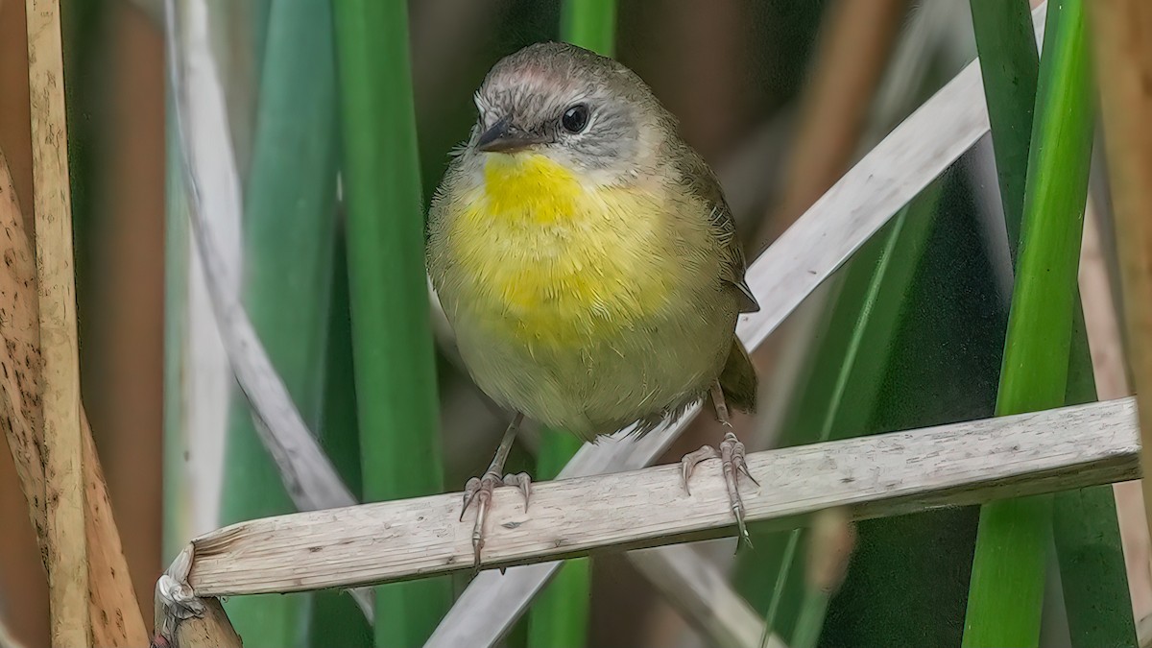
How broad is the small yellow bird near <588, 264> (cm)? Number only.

4.1

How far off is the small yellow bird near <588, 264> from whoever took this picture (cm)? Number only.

20.5

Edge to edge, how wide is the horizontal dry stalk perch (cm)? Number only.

0.9

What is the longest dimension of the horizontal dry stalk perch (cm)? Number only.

11.8

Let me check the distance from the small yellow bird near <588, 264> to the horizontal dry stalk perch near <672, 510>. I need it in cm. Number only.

3.5

